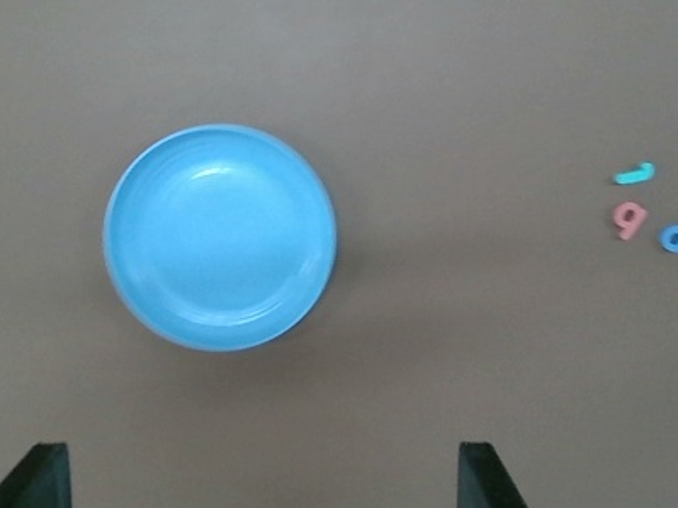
How much distance lies between point [21, 369] and point [615, 417], point to point? Measure in cm.
Answer:
Best guess: 55.9 centimetres.
Find the distance between point [631, 272] and the blue plate at pixel [220, 235]. Measure in cm.
Answer:
The distance is about 37.9 centimetres.
What distance is point [248, 500] from the camera at? Measure in cm.
Answer:
It's about 63.7 centimetres away.
Where along the depth axis is the blue plate at pixel [220, 235], counting from the camera? Measure in cm.
Answer:
Estimated at 57.8 centimetres.
Please tell me the depth of point [615, 417] as seen from the camera. Measure in cm.
Answer:
That's 64.9 centimetres.
I'd like the distance from the camera to point [21, 369]. Measure in cm.
Answer:
The camera is 59.6 centimetres from point [21, 369].
the depth at point [578, 146]? Measure in cm.
Answer:
59.6 centimetres, roughly.
